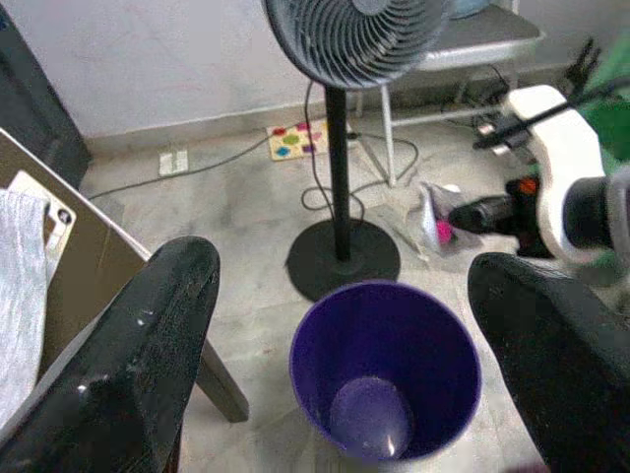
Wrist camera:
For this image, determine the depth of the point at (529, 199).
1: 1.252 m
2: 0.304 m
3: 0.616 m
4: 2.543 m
2
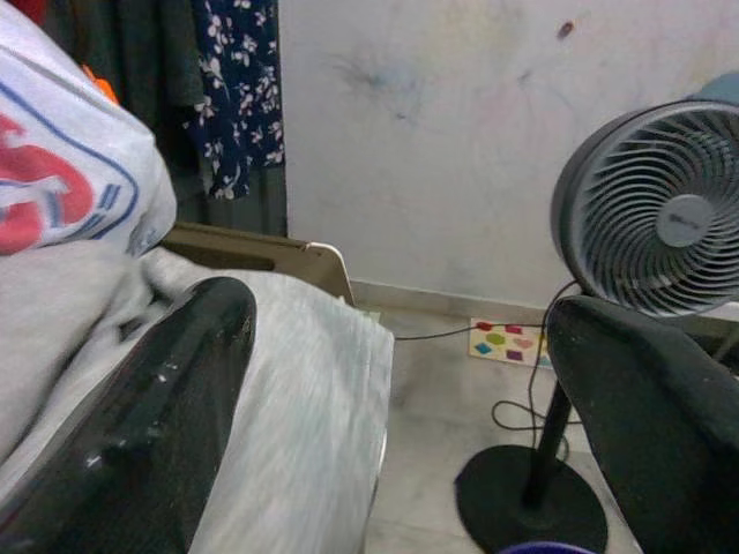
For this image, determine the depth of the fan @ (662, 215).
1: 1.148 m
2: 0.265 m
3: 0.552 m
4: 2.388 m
3
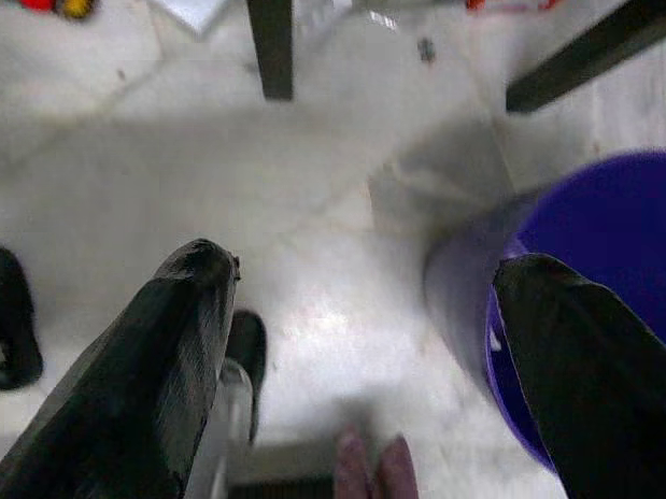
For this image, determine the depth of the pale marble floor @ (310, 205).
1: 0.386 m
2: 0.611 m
2
